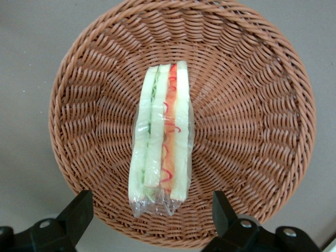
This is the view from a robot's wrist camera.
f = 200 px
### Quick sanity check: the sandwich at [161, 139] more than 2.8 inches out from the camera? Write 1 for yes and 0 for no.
1

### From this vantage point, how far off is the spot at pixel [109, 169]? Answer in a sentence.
The estimated depth of the spot at pixel [109, 169] from the camera is 11.3 inches.

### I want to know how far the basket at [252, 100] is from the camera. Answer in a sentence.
Relative to the camera, the basket at [252, 100] sits at a depth of 9.8 inches.

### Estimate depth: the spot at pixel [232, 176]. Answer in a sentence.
The distance from the camera to the spot at pixel [232, 176] is 10.7 inches.

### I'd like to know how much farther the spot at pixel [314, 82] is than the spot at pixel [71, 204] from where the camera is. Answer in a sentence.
How much farther the spot at pixel [314, 82] is than the spot at pixel [71, 204] from the camera: 4.9 inches.

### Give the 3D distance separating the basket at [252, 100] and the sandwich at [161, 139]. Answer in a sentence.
As the crow flies, the basket at [252, 100] to the sandwich at [161, 139] is 5.4 inches.

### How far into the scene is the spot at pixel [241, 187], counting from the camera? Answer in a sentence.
The estimated depth of the spot at pixel [241, 187] from the camera is 10.5 inches.

